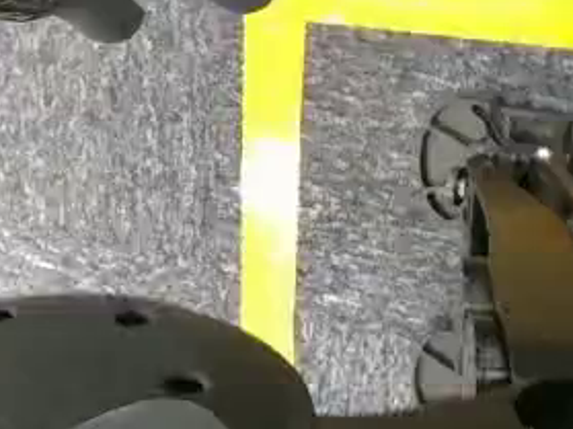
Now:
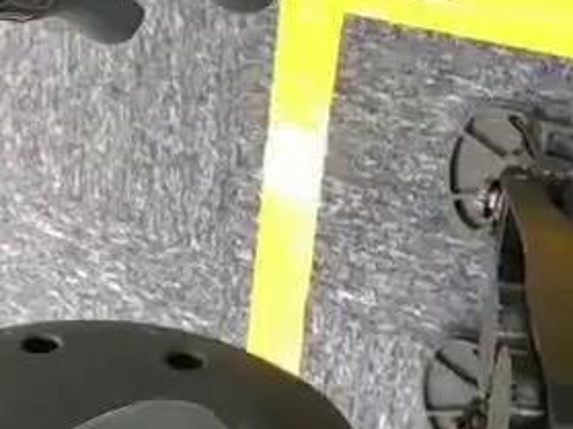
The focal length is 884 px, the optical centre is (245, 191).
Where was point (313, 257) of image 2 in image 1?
[296, 264]
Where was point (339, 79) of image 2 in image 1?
[307, 86]
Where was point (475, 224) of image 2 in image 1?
[449, 215]
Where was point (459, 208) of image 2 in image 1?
[432, 201]
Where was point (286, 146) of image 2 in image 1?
[262, 157]
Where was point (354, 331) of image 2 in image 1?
[343, 333]
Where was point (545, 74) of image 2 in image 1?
[503, 63]
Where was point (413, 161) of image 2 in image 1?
[385, 159]
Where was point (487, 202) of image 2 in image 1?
[456, 190]
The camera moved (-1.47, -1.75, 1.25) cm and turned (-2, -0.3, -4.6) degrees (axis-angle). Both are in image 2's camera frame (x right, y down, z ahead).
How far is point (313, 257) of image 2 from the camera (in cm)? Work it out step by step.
In image 1: (296, 264)
Lens distortion: small
Without the rotation = (296, 264) rotated by (2, 0.3, 4.6) degrees = (296, 237)
Parallax in y = 237 - 257 = -20 px
Pixels from centre = 237 - 191 = 46 px
Depth = (focal length * move down - pixels from centre * move ahead) / parallax = (884 * (-1.75) - 46 * 1.25) / (-20) = (-1547 - 57.5) / (-20) = -1604.5 / (-20) = 80.2 cm
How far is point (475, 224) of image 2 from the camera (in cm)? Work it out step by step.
In image 1: (449, 215)
Lens distortion: small
Without the rotation = (449, 215) rotated by (2, 0.3, 4.6) degrees = (452, 201)
Parallax in x = 452 - 475 = -23 px
Pixels from centre = 452 - 245 = 207 px
Depth = (focal length * move right - pixels from centre * move ahead) / parallax = (884 * (-1.47) - 207 * 1.25) / (-23) = (-1299.48 - 258.75) / (-23) = -1558.23 / (-23) = 67.7 cm
